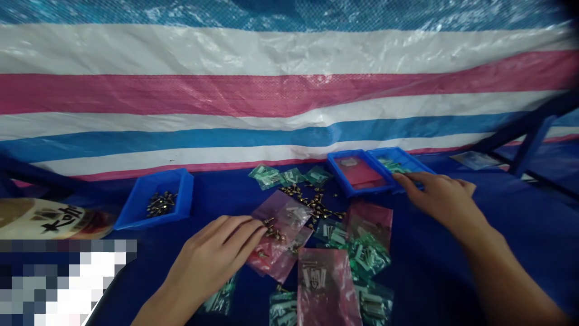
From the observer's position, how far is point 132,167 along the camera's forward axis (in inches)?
14.81

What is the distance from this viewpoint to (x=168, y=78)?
0.188 metres

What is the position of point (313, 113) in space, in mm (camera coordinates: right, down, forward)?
(46, -125, 263)

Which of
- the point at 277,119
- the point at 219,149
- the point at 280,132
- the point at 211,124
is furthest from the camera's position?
the point at 219,149

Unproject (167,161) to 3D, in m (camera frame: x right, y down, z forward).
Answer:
(-0.322, -0.010, 0.377)

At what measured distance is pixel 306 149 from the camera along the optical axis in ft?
1.205

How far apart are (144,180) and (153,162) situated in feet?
0.269

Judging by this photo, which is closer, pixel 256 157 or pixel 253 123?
pixel 253 123

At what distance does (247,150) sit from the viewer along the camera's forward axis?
374mm

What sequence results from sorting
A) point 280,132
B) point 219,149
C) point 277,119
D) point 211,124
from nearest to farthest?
point 277,119
point 211,124
point 280,132
point 219,149

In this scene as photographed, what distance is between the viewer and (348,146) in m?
0.385

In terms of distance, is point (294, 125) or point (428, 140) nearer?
point (294, 125)

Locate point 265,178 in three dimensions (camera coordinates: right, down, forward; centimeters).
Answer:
(-5.9, 4.8, 35.7)

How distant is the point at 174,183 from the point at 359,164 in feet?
1.496

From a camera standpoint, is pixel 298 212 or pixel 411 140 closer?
pixel 298 212

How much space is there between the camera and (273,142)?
1.157 feet

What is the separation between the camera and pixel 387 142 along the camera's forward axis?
1.248 ft

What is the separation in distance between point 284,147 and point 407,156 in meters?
0.312

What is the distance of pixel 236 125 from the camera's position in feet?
0.903

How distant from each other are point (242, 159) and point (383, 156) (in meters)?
0.391

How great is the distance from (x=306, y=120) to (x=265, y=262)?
0.330m

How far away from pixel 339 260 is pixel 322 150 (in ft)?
0.930

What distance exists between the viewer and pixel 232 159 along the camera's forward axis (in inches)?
15.42
